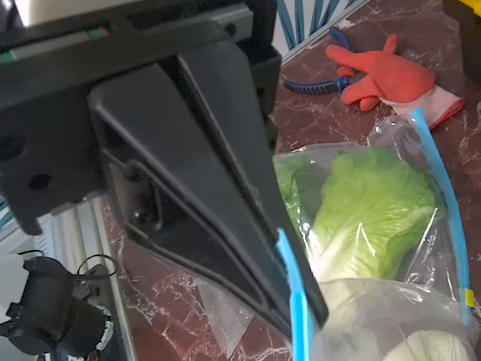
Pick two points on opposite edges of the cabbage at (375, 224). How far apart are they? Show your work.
Real size ≈ 10.2 cm
Opposite edges: (321, 201), (418, 243)
Size in pixels = sqrt((418 - 321)^2 + (243 - 201)^2) = 106 px
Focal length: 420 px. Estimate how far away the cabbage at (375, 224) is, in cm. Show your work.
Depth = focal length * real size / size in pixels = 420 * 10.2 / 106 = 40.4 cm
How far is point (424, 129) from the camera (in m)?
0.513
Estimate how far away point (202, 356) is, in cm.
49.6
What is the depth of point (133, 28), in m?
0.118
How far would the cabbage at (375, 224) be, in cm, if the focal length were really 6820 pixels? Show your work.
Depth = focal length * real size / size in pixels = 6820 * 10.2 / 106 = 656.3 cm
